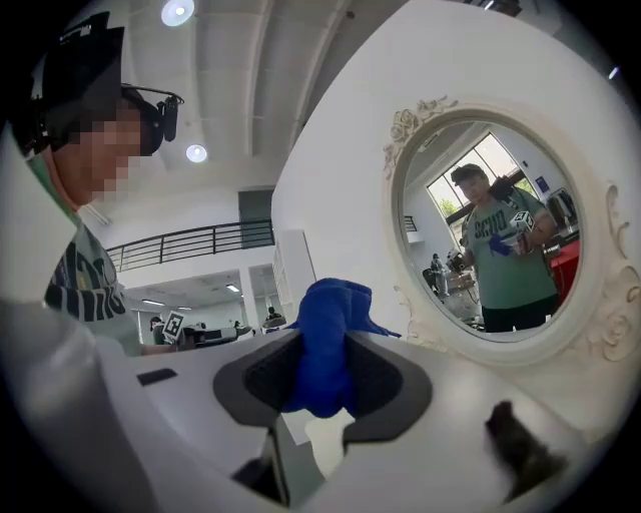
Let me know the depth of the spot at pixel (224, 171). Answer in a sentence.
Answer:
Along the camera's viewing axis, the spot at pixel (224, 171) is 4.21m out.
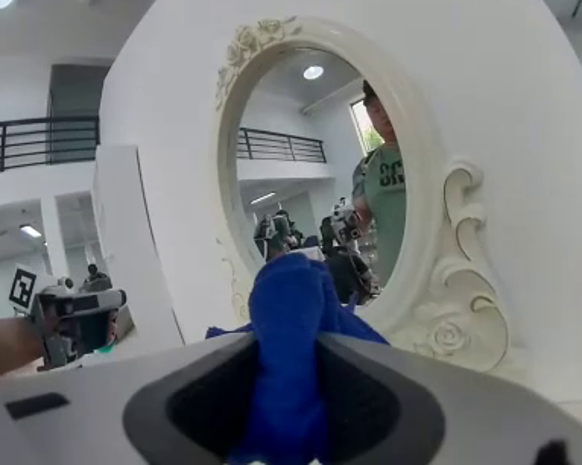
Let me know the depth of the cloth at (291, 359). Answer in a sentence.
Answer:
Along the camera's viewing axis, the cloth at (291, 359) is 0.10m out.
